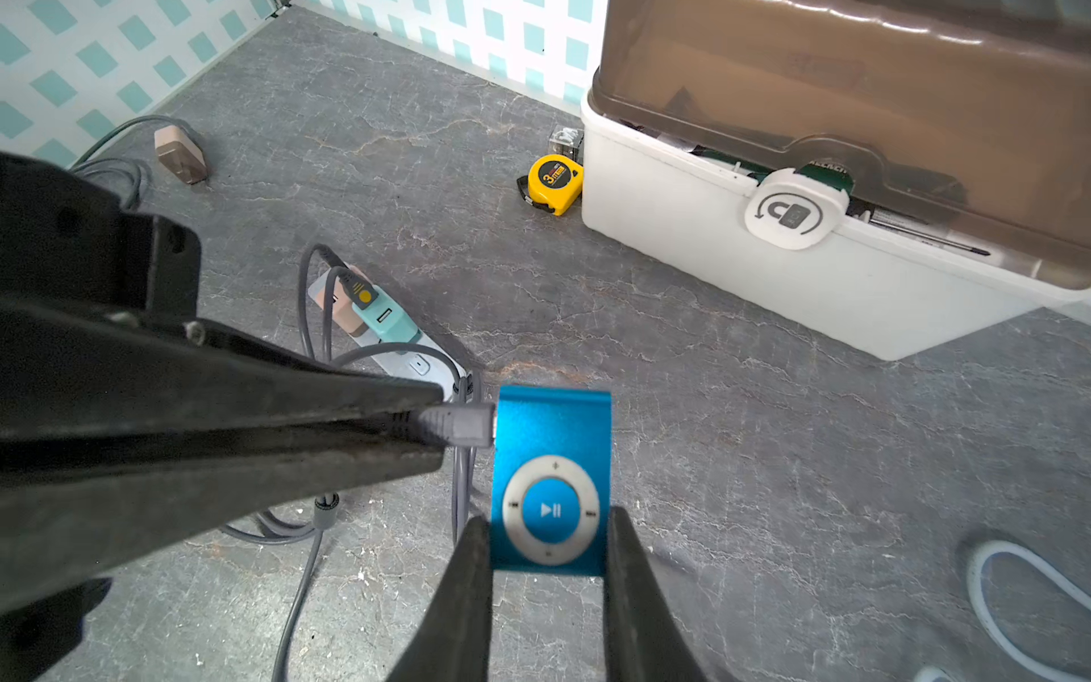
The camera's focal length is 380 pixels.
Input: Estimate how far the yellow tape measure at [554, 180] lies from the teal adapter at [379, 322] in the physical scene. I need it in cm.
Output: Around 22.4 cm.
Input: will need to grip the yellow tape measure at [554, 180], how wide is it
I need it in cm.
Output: Roughly 6.3 cm.
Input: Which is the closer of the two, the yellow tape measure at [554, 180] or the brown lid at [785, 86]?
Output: The brown lid.
